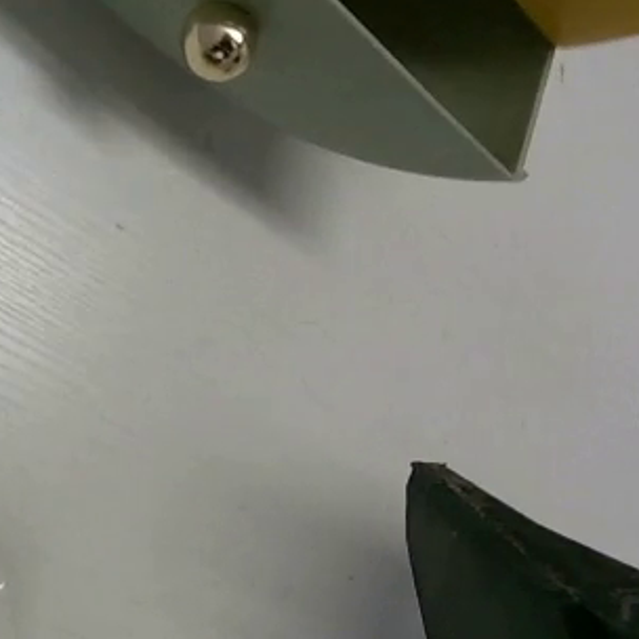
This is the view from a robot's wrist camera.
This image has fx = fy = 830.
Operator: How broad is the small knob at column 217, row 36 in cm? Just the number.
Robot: 2.0
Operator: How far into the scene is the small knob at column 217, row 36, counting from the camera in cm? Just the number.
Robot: 23.8
